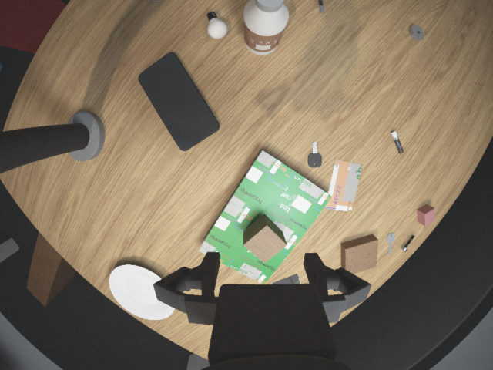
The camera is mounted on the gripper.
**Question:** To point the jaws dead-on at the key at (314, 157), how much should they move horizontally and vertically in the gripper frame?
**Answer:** Right by 9.2 centimeters, up by 4.5 centimeters.

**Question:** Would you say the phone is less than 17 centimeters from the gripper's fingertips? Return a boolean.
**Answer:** False

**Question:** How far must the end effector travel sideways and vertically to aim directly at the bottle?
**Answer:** Right by 0.6 centimeters, up by 21.6 centimeters.

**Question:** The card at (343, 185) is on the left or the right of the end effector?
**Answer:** Right.

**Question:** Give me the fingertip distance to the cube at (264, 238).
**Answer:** 15.1 centimeters.

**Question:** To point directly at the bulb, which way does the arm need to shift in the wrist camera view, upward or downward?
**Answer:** Up.

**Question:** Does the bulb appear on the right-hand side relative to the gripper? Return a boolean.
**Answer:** False

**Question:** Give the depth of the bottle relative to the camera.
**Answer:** 21.8 centimeters.

